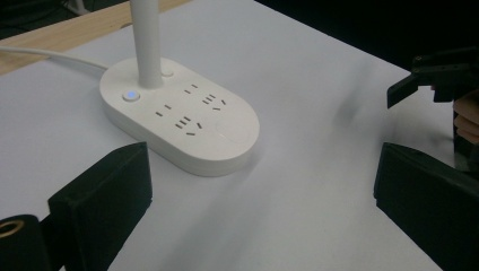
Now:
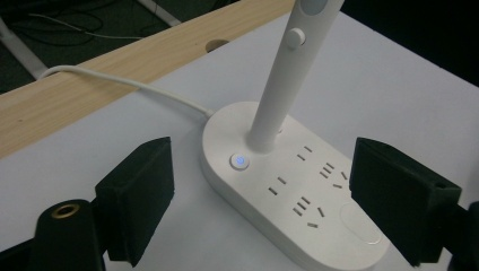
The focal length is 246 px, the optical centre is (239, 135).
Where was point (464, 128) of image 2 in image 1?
[342, 75]
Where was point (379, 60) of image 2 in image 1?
[276, 31]
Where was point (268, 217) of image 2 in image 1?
[152, 130]
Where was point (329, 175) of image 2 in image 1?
[210, 102]
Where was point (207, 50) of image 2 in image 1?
[120, 28]
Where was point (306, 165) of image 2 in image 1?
[191, 96]
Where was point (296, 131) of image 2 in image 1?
[186, 74]
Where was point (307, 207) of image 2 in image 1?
[188, 123]
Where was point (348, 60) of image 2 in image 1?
[249, 31]
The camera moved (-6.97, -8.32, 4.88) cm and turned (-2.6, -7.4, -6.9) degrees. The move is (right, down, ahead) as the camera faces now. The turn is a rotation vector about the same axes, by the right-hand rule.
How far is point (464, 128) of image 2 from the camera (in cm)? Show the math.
Match in image 1: (342, 75)
Lens distortion: small
Corrected for the turn = (342, 75) rotated by (2.6, 7.4, 6.9) degrees = (391, 74)
Disparity in x = 391 - 464 = -73 px
Pixels from centre = 391 - 239 = 152 px
Depth = (focal length · move right - pixels from centre · move ahead) / disparity = (246 · (-6.97) - 152 · 4.88) / (-73) = (-1714.62 - 741.76) / (-73) = -2456.38 / (-73) = 33.6 cm
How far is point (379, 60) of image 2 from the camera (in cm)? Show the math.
Match in image 1: (276, 31)
Lens distortion: small
Corrected for the turn = (276, 31) rotated by (2.6, 7.4, 6.9) degrees = (324, 21)
Disparity in x = 324 - 379 = -55 px
Pixels from centre = 324 - 239 = 85 px
Depth = (focal length · move right - pixels from centre · move ahead) / disparity = (246 · (-6.97) - 85 · 4.88) / (-55) = (-1714.62 - 414.8) / (-55) = -2129.42 / (-55) = 38.7 cm
